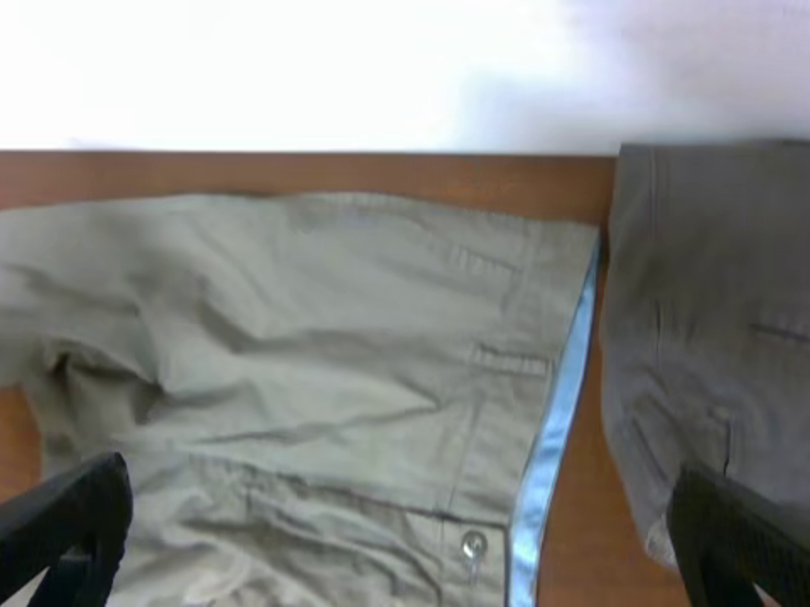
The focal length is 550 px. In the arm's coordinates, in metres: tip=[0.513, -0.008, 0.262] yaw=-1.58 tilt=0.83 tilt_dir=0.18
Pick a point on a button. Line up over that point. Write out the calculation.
Button: at (471, 543)
Where the gripper would land: (488, 514)
Error right in the picture ≈ -0.011 m
Error up in the picture ≈ -0.017 m
Picture right, in the arm's axes = (cos(yaw), sin(yaw)) = (cos(-1.58), sin(-1.58)) = (-0.009, -1.000)
Picture up, in the arm's axes = (-sin(yaw), cos(yaw)) = (1.000, -0.009)
Move = error right * picture right + error up * picture up = -0.011 * (-0.009, -1.000) + (-0.017) * (1.000, -0.009) = (-0.017, 0.011) m
New position = tip + move = (0.513, -0.008) + (-0.017, 0.011) = (0.496, 0.003) m
Length of the move = sqrt((-0.017)^2 + 0.011^2) = 0.02025 m
Lined up before moving (within 0.02 m)? 0.02025 >= 0.02, so no
